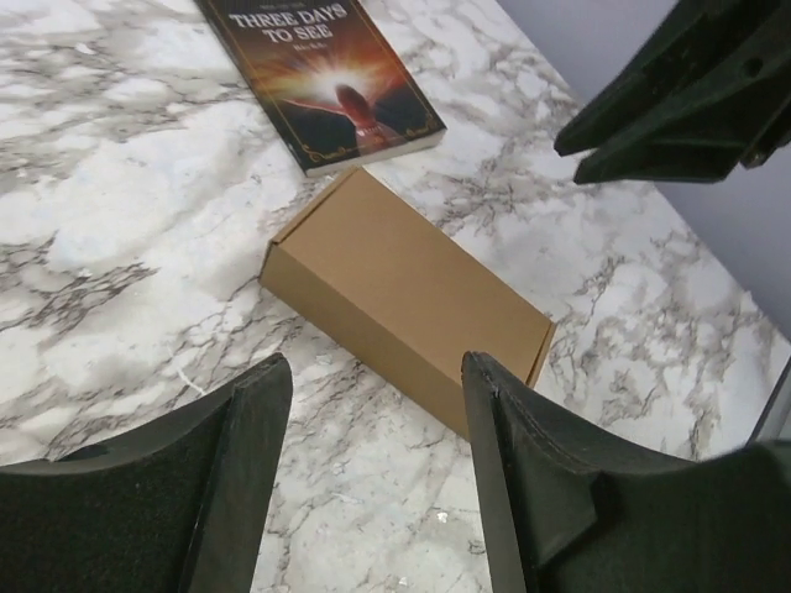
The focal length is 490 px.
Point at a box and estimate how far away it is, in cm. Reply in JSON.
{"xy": [359, 264], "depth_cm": 29.4}
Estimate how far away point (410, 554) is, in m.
0.28
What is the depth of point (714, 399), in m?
0.46
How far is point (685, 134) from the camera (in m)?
0.23
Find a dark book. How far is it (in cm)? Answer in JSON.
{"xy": [339, 95], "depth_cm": 41.4}
